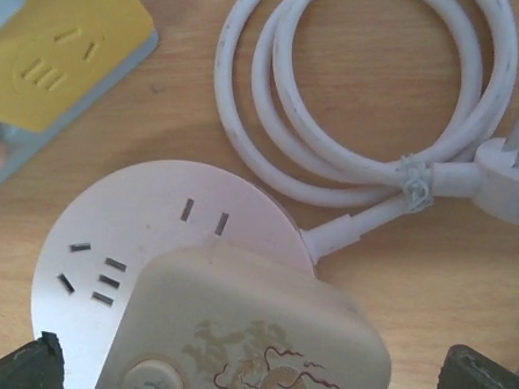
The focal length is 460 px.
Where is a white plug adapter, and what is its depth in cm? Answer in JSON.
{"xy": [151, 208], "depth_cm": 15.5}
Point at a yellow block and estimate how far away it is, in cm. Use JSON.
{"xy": [81, 21], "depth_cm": 12.6}
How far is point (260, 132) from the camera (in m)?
0.179
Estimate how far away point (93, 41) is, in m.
0.138
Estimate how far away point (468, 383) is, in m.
0.080
